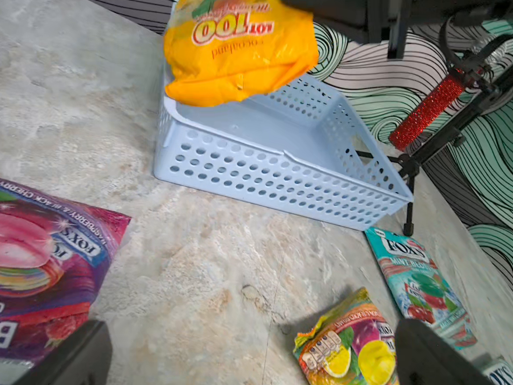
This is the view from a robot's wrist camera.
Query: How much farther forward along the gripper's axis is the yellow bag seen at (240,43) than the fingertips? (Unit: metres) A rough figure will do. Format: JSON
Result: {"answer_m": 0.21}
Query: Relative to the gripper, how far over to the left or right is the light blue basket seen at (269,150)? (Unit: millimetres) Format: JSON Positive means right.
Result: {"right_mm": 19}
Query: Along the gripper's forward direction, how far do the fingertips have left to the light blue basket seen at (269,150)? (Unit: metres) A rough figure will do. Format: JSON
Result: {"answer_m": 0.21}
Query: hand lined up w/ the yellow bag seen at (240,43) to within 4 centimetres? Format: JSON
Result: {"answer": false}
